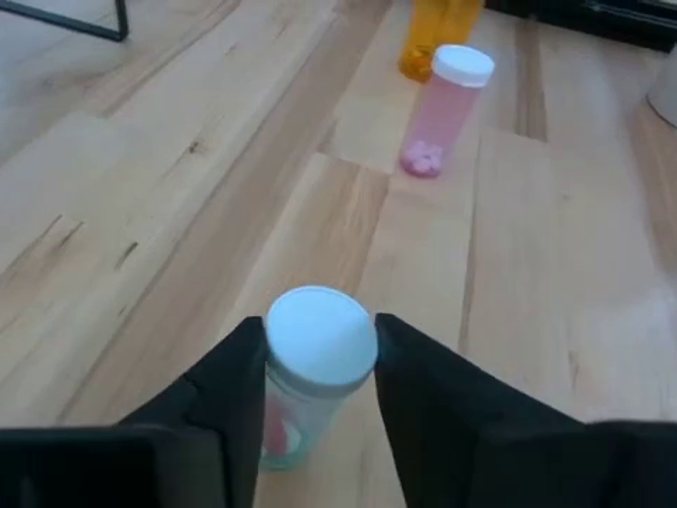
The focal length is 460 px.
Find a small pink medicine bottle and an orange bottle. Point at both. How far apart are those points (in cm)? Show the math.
Small pink medicine bottle: pixel (461, 64), depth: about 20.3 cm
Orange bottle: pixel (443, 21), depth: about 28.9 cm
Difference in the image plane: about 6.8 cm
Depth difference = 28.9 - 20.3 = 8.6 cm
Distance = sqrt(difference in the image plane^2 + depth difference^2) = sqrt(6.8^2 + 8.6^2) = 11.0 cm
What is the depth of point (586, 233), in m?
0.231
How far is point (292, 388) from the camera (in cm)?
10.0
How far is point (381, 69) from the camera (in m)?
0.322
